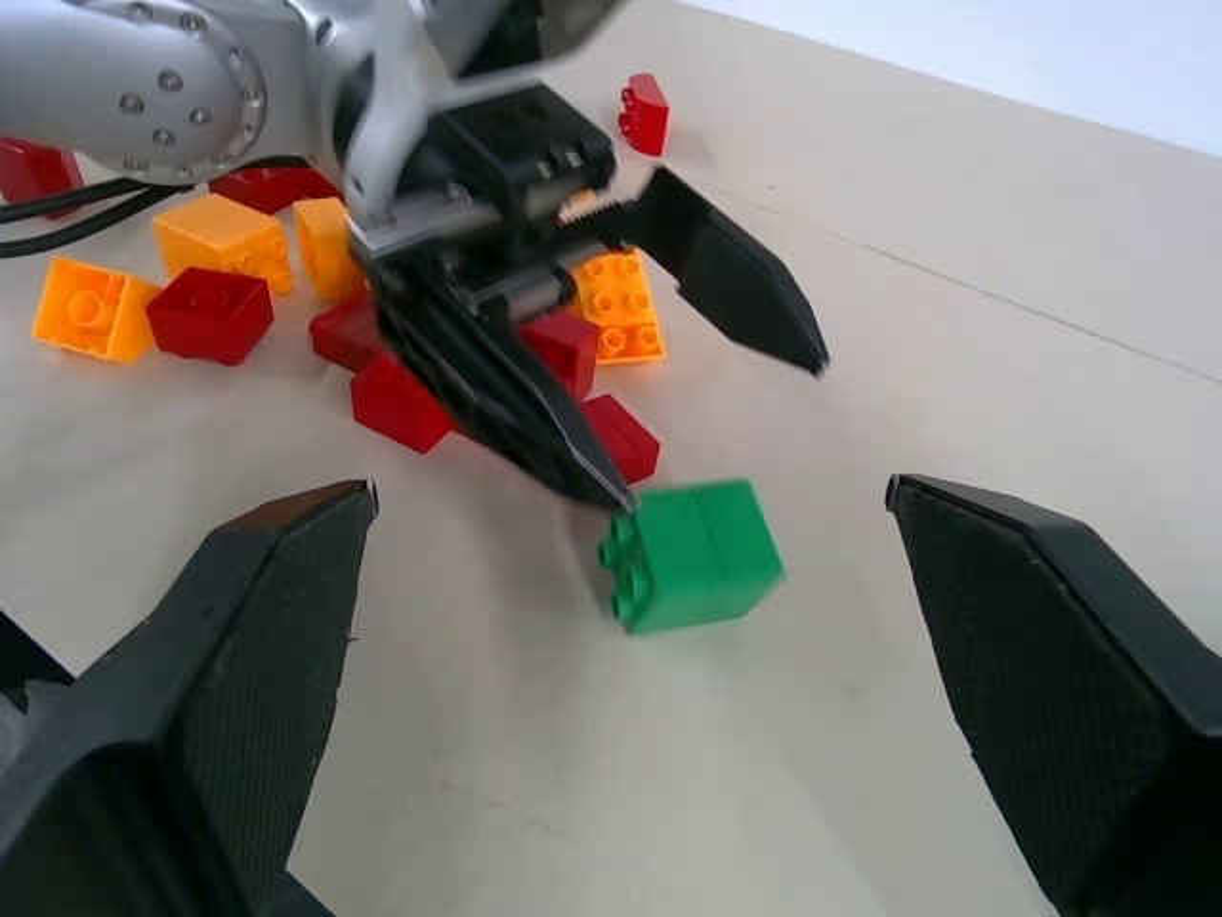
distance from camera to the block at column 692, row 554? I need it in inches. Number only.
7.9
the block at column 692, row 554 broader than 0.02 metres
Yes.
